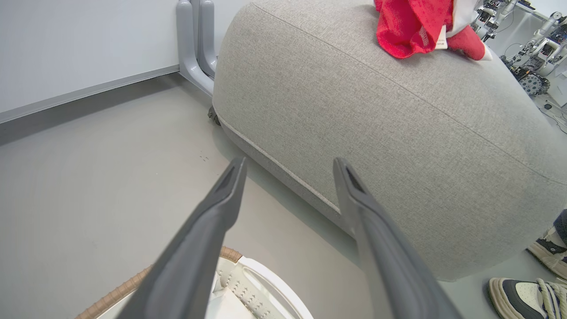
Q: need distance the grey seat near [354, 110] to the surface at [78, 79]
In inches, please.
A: 20.7 inches
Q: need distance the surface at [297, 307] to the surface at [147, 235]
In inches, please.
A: 11.4 inches
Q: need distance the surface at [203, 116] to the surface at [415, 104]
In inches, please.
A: 19.9 inches
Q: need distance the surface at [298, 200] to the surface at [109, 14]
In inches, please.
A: 21.0 inches
